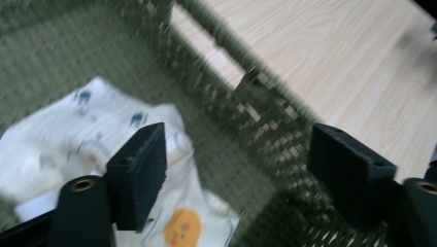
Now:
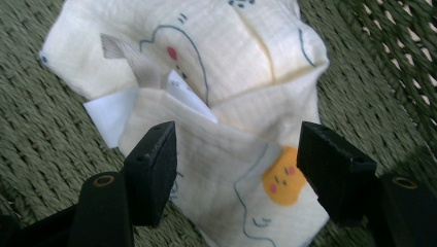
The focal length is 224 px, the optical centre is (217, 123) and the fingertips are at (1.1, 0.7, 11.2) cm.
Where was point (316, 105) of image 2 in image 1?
[197, 177]
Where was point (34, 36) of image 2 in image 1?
out of view
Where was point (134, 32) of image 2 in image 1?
[63, 148]
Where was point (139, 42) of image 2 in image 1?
[67, 155]
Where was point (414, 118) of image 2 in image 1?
[266, 174]
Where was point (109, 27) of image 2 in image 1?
[42, 146]
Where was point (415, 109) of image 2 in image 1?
[264, 168]
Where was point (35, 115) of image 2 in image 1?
out of view
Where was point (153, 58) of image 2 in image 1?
[77, 164]
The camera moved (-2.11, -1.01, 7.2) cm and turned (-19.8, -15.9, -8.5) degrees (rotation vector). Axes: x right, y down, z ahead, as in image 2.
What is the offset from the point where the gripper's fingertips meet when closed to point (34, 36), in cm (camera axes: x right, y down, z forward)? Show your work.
Same point in image 1: out of view, so can't triangulate
Depth by eye ≈ 15.2 cm
Right of the camera ≈ -12.6 cm
Down from the camera ≈ -6.0 cm
Offset = (right, down, depth) − fingertips = (-12.6, -6.0, 15.2) − (1.1, 0.7, 11.2) = (-13.7, -6.7, 4.0) cm
Between the fingers? no
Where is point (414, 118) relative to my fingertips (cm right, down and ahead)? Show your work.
Same point in image 1: (266, 174)
Lens distortion: small
With the camera's turn undone = (266, 174) rotated by (19.8, 15.9, 8.5) degrees = (332, 109)
Disparity in x = 332 − 414 = -82 px
Pixels from centre = 332 − 217 = 115 px
Depth = (focal length × move right − pixels from centre × move ahead) / disparity = (224 × (-2.11) − 115 × 7.2) / (-82) = (-472.64 − 828) / (-82) = -1300.64 / (-82) = 15.9 cm
Right of the camera ≈ 14.2 cm
Down from the camera ≈ -0.3 cm
Offset = (right, down, depth) − fingertips = (14.2, -0.3, 15.9) − (1.1, 0.7, 11.2) = (13.1, -1.0, 4.7) cm
Between the fingers? no
